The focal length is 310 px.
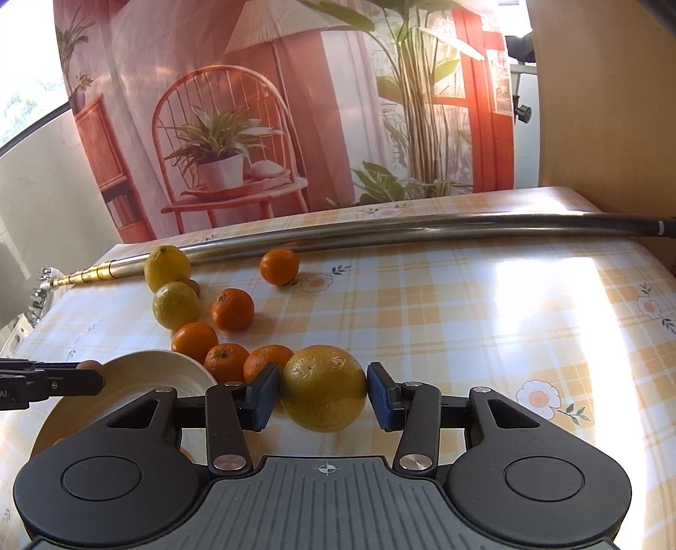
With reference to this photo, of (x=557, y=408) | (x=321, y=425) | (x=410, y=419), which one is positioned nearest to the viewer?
(x=410, y=419)

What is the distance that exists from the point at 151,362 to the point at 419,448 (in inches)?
9.05

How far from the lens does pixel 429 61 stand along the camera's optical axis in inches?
19.18

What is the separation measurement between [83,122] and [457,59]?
1080mm

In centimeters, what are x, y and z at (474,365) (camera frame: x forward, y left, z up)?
(18.9, -10.0, -4.7)

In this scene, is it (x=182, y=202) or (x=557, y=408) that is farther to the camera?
(x=182, y=202)

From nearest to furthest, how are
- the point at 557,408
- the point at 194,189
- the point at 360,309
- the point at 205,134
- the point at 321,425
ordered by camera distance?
the point at 321,425 → the point at 557,408 → the point at 360,309 → the point at 205,134 → the point at 194,189

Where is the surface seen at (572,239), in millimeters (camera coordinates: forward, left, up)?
(268, -279, 63)

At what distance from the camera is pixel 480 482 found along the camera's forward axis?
4.7 cm

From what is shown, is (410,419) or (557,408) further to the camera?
(557,408)

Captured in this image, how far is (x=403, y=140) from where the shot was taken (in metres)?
0.62

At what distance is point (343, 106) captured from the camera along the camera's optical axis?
0.60m

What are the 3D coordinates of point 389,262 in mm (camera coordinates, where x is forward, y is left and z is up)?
(306, -65, 32)

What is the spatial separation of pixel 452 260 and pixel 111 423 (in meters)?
0.29

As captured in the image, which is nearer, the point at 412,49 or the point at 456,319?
the point at 456,319

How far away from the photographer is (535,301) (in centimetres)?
21.7

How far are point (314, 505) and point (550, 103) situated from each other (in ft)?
2.01

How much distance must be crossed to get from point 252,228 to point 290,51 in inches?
16.99

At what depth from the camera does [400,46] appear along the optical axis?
483 millimetres

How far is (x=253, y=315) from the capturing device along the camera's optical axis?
0.27m

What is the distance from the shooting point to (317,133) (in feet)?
2.16

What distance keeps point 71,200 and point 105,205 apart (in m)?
0.31

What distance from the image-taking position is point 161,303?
0.886 ft
